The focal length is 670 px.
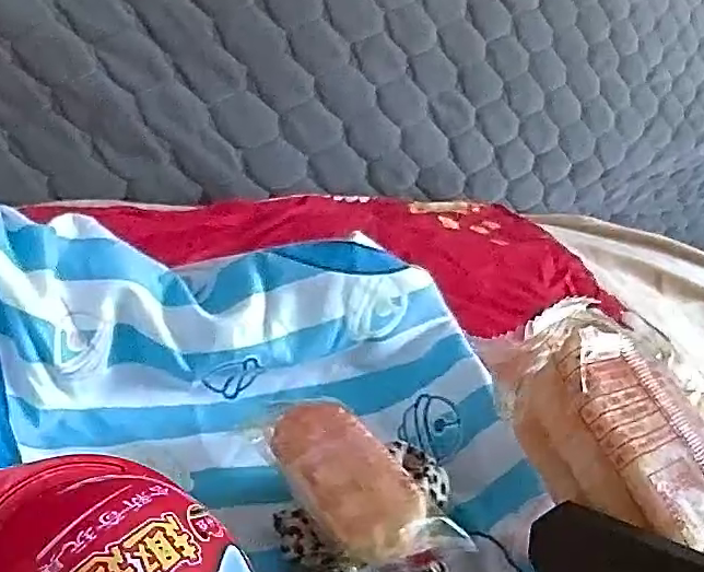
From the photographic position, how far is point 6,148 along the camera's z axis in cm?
47.4

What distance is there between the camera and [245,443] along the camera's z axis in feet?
1.035

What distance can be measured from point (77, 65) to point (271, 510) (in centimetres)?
37.5

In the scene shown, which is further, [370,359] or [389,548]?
[370,359]

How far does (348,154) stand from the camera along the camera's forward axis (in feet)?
2.120

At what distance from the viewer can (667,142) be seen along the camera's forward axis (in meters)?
0.904

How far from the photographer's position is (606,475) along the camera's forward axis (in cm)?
12.1

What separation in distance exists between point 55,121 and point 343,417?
0.359m

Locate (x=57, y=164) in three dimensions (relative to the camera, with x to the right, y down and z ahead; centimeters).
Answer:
(-22.8, -10.5, 50.2)

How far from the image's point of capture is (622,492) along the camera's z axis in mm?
119

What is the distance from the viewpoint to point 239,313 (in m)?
0.317

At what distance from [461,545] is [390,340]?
114mm

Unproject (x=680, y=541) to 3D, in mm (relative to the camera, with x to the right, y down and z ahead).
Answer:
(66, 43, 113)

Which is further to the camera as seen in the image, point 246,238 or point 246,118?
point 246,118

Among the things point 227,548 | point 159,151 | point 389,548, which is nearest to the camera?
point 227,548

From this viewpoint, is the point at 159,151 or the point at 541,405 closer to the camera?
the point at 541,405

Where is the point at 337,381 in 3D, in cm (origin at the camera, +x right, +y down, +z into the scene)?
(-0.8, 5.0, 35.5)

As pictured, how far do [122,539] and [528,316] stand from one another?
0.433 m

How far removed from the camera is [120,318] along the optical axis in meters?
0.299

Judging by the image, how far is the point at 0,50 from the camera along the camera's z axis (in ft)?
1.443

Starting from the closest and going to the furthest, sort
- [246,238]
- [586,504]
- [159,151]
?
1. [586,504]
2. [246,238]
3. [159,151]

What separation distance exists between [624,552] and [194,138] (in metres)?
0.510

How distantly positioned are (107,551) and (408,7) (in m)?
0.624
